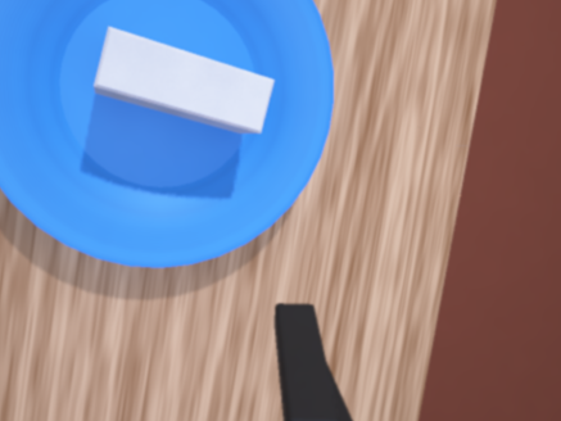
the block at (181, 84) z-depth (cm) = 18.6
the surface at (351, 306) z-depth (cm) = 28.5
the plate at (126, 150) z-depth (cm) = 21.7
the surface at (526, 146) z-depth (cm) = 125.5
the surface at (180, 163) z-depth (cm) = 22.8
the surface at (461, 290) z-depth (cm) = 125.1
